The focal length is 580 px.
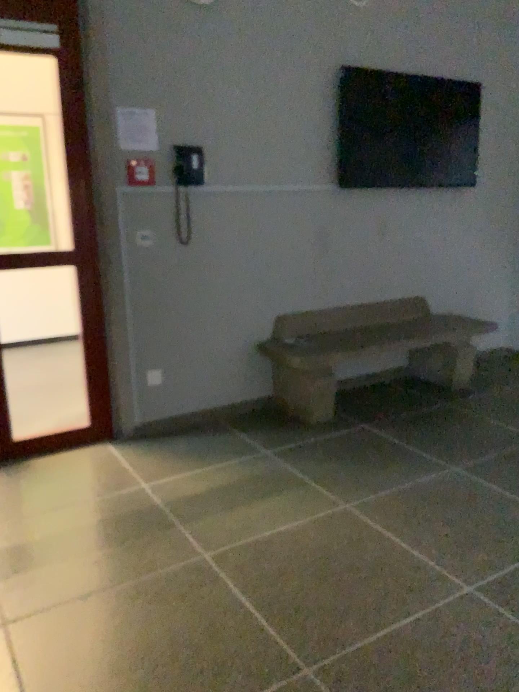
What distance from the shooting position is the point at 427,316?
14.3 feet

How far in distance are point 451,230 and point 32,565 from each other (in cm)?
365

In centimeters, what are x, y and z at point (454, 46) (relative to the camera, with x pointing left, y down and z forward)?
(-140, -208, 416)

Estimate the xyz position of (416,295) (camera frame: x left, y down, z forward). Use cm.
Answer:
(-120, -33, 441)

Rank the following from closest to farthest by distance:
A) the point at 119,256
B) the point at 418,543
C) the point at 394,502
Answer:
the point at 418,543 < the point at 394,502 < the point at 119,256

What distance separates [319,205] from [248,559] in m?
2.39

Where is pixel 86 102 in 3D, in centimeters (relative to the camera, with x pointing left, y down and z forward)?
(89, -122, 303)

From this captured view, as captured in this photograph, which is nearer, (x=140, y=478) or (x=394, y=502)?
(x=394, y=502)

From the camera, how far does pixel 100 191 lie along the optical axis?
3146 millimetres

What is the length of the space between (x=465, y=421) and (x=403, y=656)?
2.02 meters

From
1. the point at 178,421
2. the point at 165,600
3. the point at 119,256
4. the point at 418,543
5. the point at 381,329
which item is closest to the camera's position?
the point at 165,600

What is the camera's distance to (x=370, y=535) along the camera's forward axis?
92.6 inches

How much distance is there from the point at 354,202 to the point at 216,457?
1974 mm

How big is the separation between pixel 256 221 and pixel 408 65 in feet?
5.18

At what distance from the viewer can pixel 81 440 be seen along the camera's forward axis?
131 inches

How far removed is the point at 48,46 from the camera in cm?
287

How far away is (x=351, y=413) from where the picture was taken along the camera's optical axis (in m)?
3.71

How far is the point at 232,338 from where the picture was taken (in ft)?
12.1

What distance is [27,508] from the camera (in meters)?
2.62

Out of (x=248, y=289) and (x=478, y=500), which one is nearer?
(x=478, y=500)

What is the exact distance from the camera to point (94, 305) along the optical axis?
325cm

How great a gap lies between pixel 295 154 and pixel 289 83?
0.41 metres

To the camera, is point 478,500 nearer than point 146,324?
Yes
